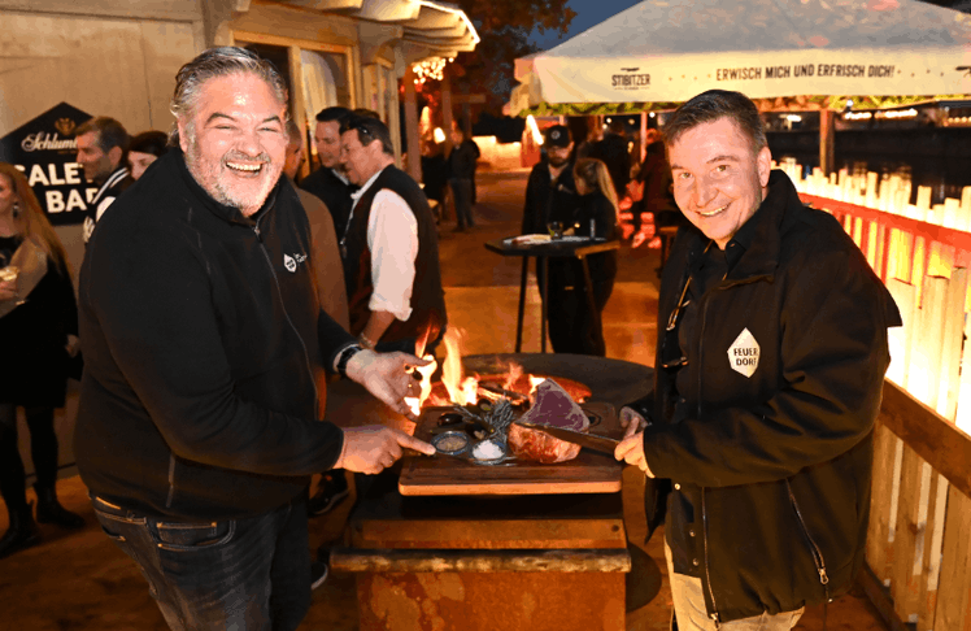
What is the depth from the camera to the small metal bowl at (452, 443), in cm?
264.8
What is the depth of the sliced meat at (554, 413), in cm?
254.3
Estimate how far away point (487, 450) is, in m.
2.58
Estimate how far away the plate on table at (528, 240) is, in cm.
644.9
